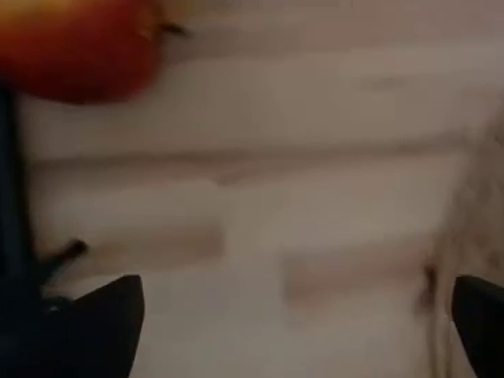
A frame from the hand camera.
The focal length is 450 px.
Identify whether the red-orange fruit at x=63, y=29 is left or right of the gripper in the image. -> Relative to my fingers, the red-orange fruit at x=63, y=29 is on my left.
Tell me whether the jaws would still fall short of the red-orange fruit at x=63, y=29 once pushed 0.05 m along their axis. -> Yes.
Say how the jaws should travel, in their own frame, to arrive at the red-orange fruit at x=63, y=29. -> Using the gripper's own axes, the move from the fingertips to the red-orange fruit at x=63, y=29 is 0.093 m to the left, 0.066 m up and 0.101 m forward.
